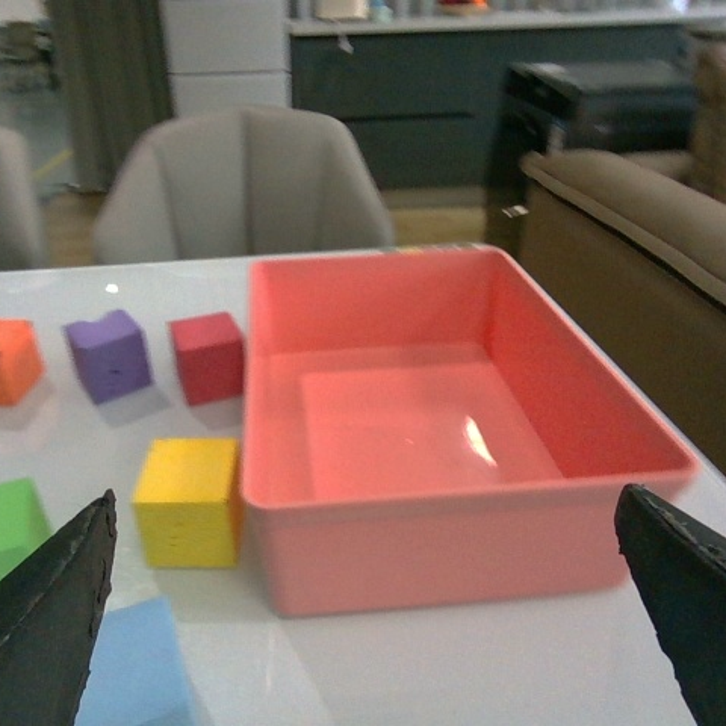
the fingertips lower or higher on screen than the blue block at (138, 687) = higher
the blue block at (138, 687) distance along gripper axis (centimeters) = 9.1
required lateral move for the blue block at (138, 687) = left
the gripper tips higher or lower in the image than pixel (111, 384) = lower
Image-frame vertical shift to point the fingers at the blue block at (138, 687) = down
